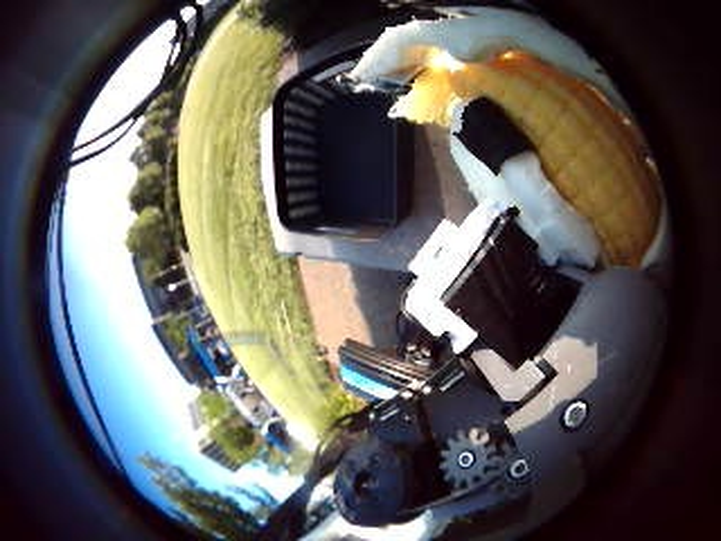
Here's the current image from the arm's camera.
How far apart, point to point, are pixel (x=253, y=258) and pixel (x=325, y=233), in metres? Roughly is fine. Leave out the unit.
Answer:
2.14
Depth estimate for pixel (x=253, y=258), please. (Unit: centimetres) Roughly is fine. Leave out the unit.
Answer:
203
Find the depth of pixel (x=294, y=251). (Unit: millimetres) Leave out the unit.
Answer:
636
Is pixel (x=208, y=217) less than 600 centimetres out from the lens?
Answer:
yes
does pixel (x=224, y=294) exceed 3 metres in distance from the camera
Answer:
yes
